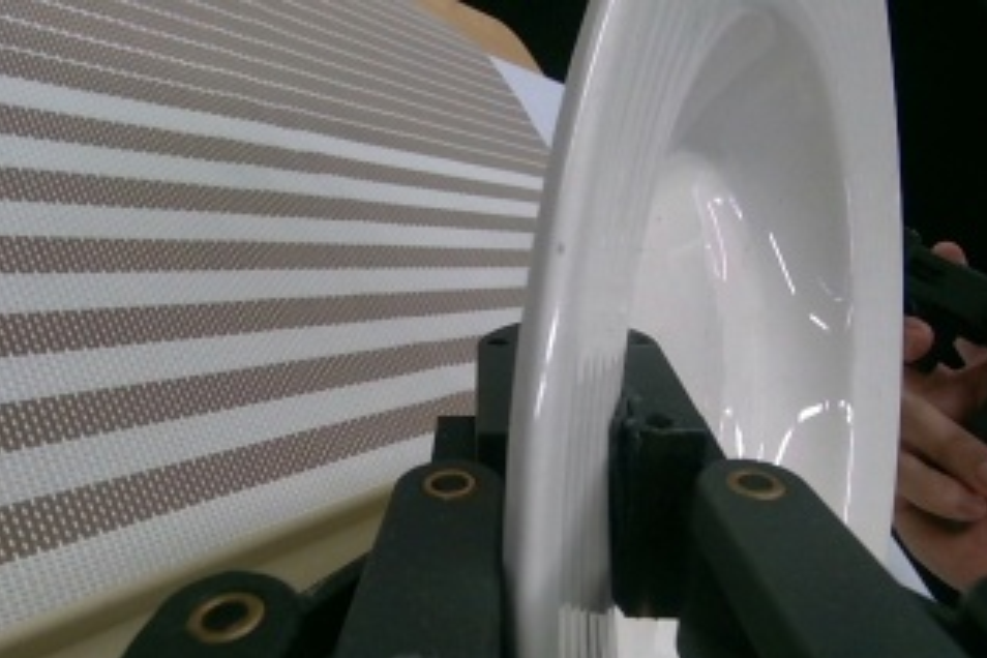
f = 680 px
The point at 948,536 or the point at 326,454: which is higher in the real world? The point at 948,536 is higher.
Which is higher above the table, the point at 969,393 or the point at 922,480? The point at 969,393 is higher.
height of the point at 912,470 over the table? Its height is 8.5 cm.
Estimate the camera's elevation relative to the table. It's 15.1 cm up.
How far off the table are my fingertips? The tips are 9.0 cm up.
